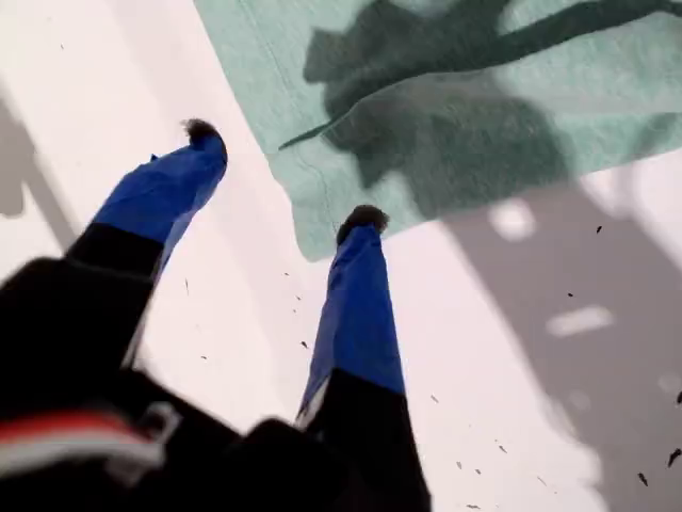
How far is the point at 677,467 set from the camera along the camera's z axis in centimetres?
19.3

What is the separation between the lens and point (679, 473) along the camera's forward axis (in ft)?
0.64
